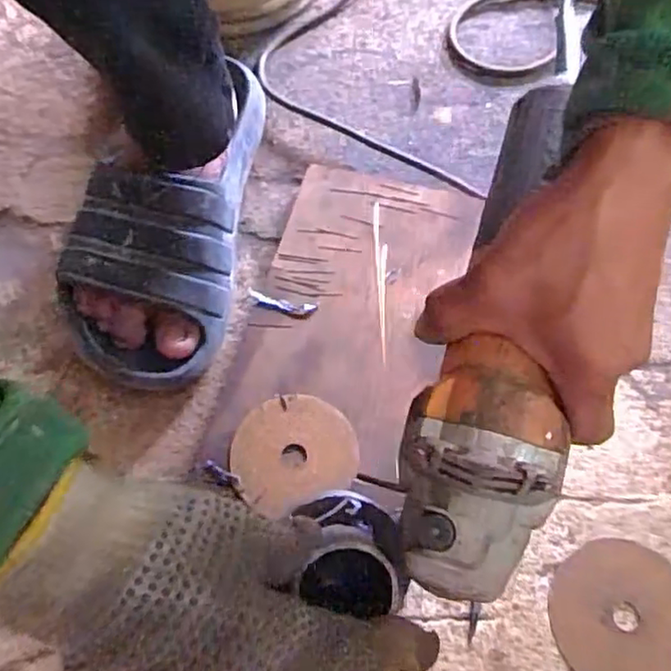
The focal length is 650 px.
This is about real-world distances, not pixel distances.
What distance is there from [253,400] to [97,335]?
116 millimetres

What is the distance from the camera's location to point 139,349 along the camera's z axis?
434 millimetres

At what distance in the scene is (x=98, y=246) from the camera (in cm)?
43.4

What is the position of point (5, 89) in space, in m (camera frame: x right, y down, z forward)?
(-0.283, -0.211, 0.557)

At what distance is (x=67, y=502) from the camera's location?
0.737 ft

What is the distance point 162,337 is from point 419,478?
208 millimetres

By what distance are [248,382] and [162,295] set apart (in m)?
0.080

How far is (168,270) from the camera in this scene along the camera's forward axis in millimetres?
425

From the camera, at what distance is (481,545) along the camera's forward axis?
11.49 inches

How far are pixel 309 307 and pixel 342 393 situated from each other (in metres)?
0.067

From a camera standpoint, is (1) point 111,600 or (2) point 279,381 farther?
(2) point 279,381

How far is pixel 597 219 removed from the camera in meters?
0.261

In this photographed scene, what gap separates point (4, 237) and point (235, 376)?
0.217m

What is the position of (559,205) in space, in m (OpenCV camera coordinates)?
(0.092, -0.053, 0.266)

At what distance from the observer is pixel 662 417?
0.436m

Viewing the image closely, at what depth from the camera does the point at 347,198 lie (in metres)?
0.490

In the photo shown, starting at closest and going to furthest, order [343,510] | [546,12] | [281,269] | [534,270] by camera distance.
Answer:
[534,270], [343,510], [281,269], [546,12]

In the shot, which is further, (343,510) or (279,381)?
(279,381)

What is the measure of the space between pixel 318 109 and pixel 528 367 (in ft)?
1.127

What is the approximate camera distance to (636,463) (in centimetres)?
42.3

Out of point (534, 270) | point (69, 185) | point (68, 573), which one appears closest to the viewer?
point (68, 573)

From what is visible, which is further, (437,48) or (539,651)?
(437,48)

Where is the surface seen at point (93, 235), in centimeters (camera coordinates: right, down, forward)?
(-16.3, -6.7, 43.8)
